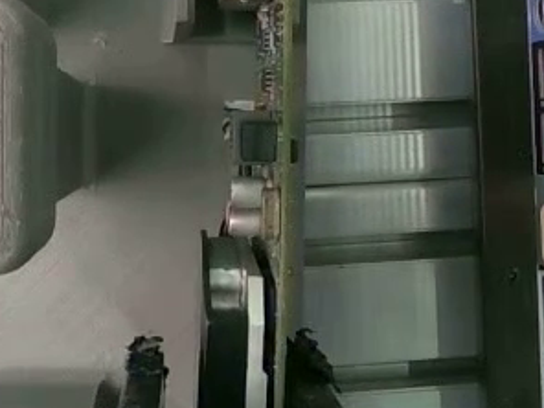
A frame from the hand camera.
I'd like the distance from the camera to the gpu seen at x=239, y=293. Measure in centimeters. 14.4
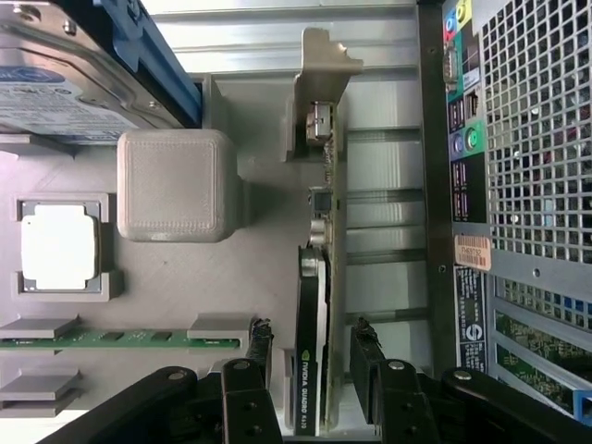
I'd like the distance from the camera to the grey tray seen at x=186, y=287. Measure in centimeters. 23.1
